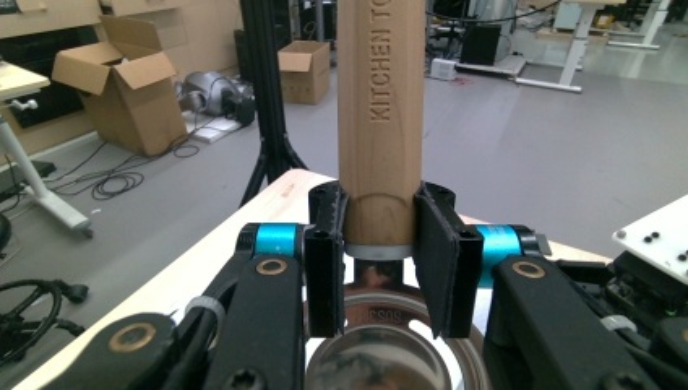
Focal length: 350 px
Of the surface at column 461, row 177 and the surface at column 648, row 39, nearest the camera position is the surface at column 461, row 177.
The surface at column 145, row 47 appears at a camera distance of 1.92 m.
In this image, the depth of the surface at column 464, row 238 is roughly 0.08 m.
